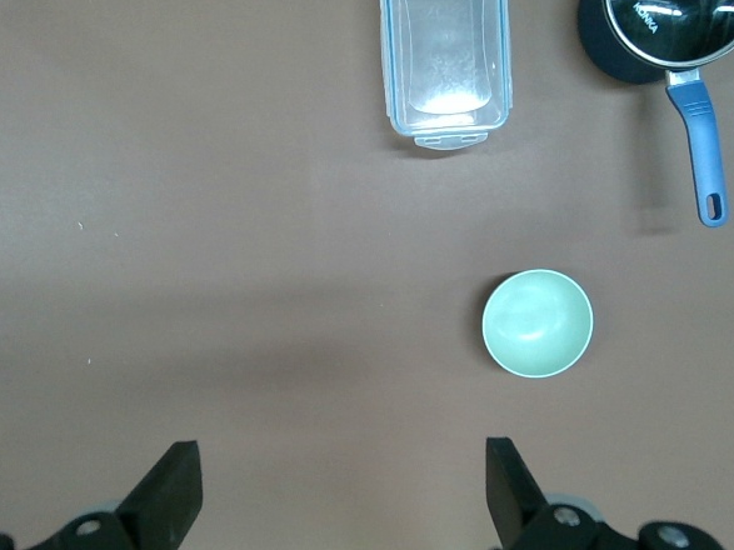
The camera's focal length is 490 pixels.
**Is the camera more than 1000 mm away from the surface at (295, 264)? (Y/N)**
N

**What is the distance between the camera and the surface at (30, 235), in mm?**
around 642 mm

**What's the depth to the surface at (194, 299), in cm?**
around 64.6 cm

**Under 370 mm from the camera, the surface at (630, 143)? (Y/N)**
N

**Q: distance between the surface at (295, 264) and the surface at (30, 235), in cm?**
around 35.4 cm

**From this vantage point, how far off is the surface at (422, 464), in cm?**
around 66.8 cm

